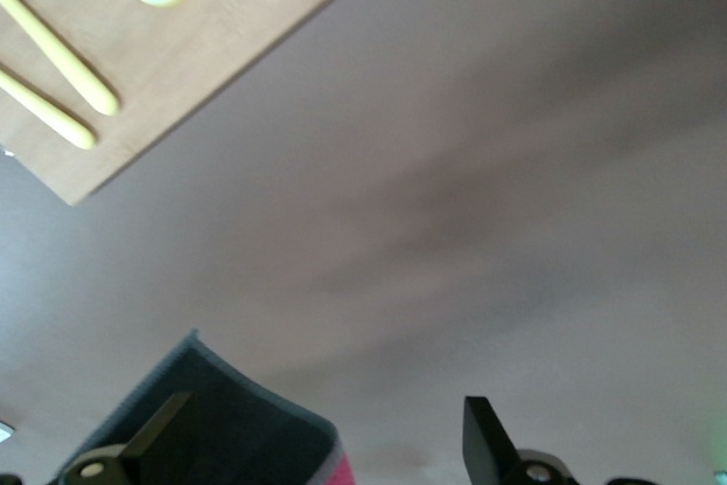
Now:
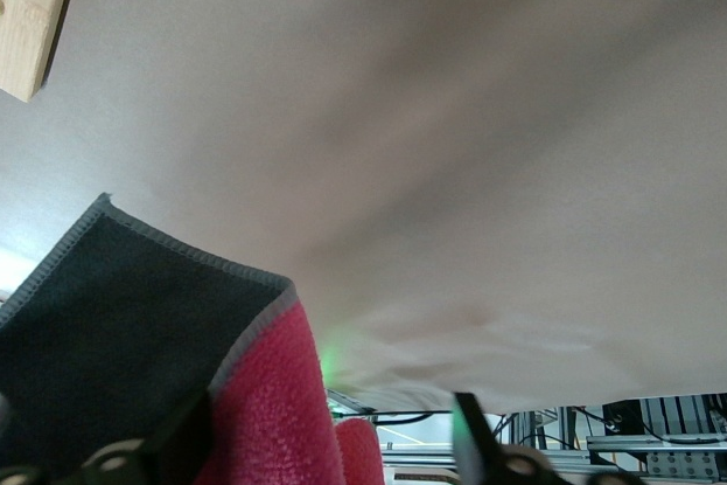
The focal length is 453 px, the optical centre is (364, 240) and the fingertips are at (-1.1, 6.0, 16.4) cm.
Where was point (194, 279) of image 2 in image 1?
[251, 410]
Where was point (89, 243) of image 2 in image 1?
[177, 370]
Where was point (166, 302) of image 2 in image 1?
[228, 428]
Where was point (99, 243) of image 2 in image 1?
[183, 370]
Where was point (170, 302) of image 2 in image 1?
[232, 428]
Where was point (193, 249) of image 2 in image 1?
[252, 383]
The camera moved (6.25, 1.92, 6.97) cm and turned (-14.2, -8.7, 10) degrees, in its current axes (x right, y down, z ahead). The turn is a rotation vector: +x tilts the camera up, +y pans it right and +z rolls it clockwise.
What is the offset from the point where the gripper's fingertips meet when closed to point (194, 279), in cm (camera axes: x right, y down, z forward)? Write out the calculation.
Same point in image 1: (251, 410)
Lens distortion: small
Corrected for the turn = (251, 410) rotated by (14.2, 8.7, -10) degrees = (346, 298)
Disparity in x = 346 - 194 = 152 px
Pixels from centre = 346 - 364 = -18 px
Depth = (focal length * move right - pixels from centre * move ahead) / disparity = (453 * 6.25 - (-18) * 6.97) / 152 = (2831.25 - (-125.46)) / 152 = 2956.71 / 152 = 19.5 cm
Right of the camera = (x - centre x) * depth / focal length = (194 - 364) * 19.5 / 453 = -7.3 cm
Down from the camera = (y - centre y) * depth / focal length = (279 - 240) * 19.5 / 453 = 1.7 cm
From the fingertips = (right, down, depth) - fingertips = (-7.3, 1.7, 19.5) - (-1.1, 6.0, 16.4) = (-6.2, -4.3, 3.1) cm
Would the fingertips close on that exact spot? no
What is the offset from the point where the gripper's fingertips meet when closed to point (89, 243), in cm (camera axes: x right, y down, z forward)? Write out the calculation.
Same point in image 1: (177, 370)
Lens distortion: small
Corrected for the turn = (177, 370) rotated by (14.2, 8.7, -10) degrees = (273, 273)
Disparity in x = 273 - 89 = 184 px
Pixels from centre = 273 - 364 = -91 px
Depth = (focal length * move right - pixels from centre * move ahead) / disparity = (453 * 6.25 - (-91) * 6.97) / 184 = (2831.25 - (-634.27)) / 184 = 3465.52 / 184 = 18.8 cm
Right of the camera: about -11.6 cm
Down from the camera: about 0.1 cm
From the fingertips = (right, down, depth) - fingertips = (-11.6, 0.1, 18.8) - (-1.1, 6.0, 16.4) = (-10.5, -5.9, 2.4) cm
Would the fingertips close on that exact spot? no
